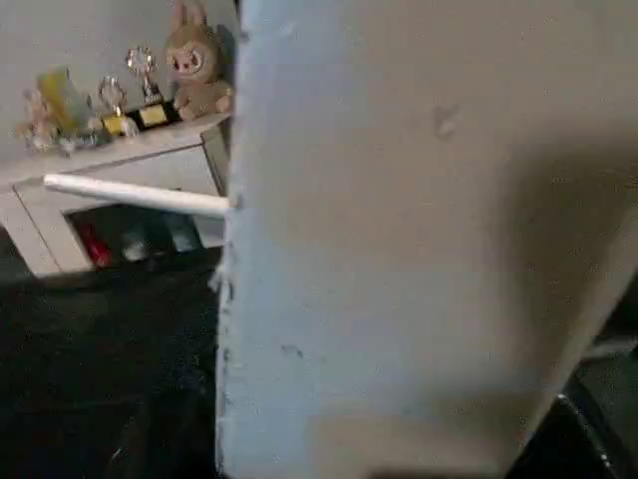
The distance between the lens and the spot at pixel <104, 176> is 57.6cm.
